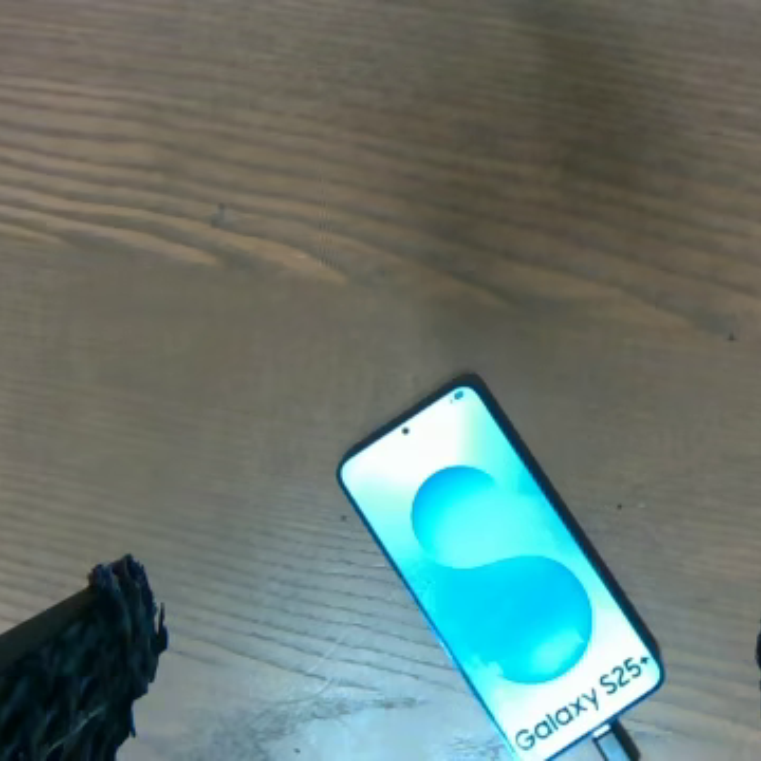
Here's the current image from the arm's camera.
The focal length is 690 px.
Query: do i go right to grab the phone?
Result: Yep.
